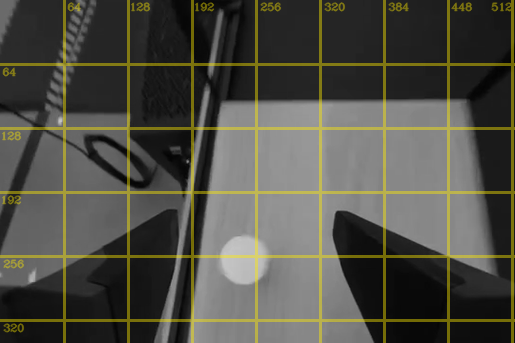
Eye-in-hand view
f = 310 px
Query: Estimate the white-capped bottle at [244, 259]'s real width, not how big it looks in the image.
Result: A gripper closing on the white-capped bottle at [244, 259] needs an opening of about 2.8 cm.
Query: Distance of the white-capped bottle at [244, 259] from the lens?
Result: From the look of it, the white-capped bottle at [244, 259] is 17.2 cm from the camera.
